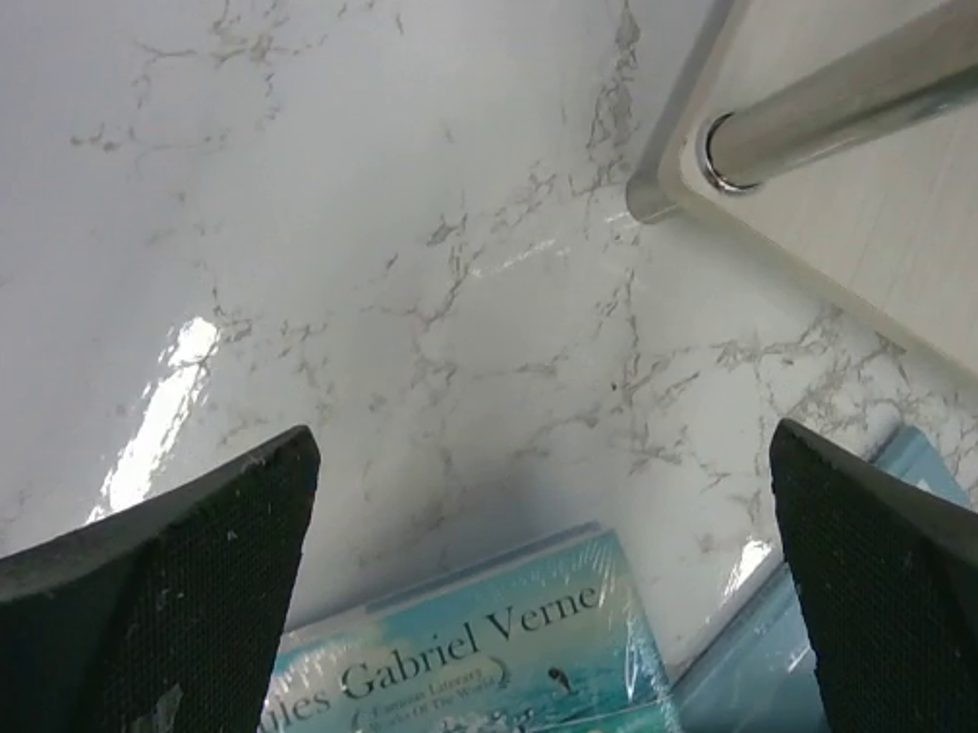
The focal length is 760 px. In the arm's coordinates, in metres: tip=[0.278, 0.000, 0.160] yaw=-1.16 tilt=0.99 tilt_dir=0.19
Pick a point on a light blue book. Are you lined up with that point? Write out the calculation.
Light blue book: pixel (505, 679)
Going straight down, the gripper lands at: (417, 415)
Gap right in the image ≈ 0.023 m
Gap up in the image ≈ -0.087 m
Image right, in the arm's axes = (cos(yaw), sin(yaw)) = (cos(-1.16), sin(-1.16)) = (0.399, -0.917)
Image up, in the arm's axes = (-sin(yaw), cos(yaw)) = (0.917, 0.399)
Move = gap right · image right + gap up · image up = 0.023 · (0.399, -0.917) + (-0.087) · (0.917, 0.399) = (-0.071, -0.056) m
New position = tip + move = (0.278, 0.000) + (-0.071, -0.056) = (0.207, -0.056) m
Length of the move = √((-0.071)² + (-0.056)²) = 0.090 m
Lined up (within 0.02 m)? 0.090 ≥ 0.02, so no
